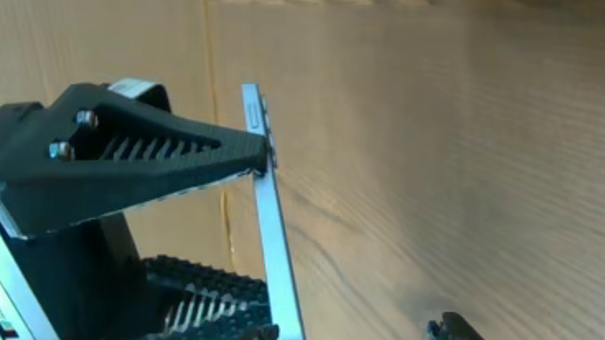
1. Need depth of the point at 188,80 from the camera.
Depth: 77.1 cm.
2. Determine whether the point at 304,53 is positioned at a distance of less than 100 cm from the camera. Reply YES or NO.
YES
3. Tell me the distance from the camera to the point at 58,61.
Approximately 70.1 cm.
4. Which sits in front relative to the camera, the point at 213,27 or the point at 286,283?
The point at 286,283 is the nearer one.
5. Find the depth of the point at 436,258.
It's 35.0 cm away.
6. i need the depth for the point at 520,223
About 27.2 cm from the camera.
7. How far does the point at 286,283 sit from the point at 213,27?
It comes to 64.0 cm.
